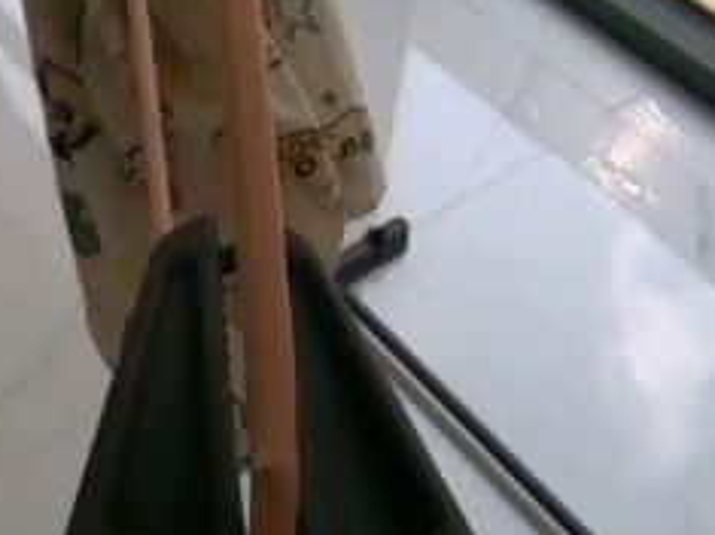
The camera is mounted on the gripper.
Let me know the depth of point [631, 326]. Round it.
105 cm.

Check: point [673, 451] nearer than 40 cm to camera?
No.

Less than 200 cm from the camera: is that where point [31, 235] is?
Yes.

